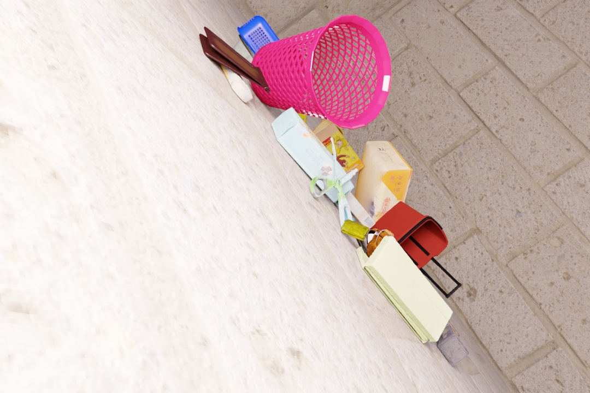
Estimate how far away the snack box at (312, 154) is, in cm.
89.6
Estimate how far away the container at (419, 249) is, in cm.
107.8
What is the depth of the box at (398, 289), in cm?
81.1
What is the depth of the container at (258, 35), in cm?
106.5
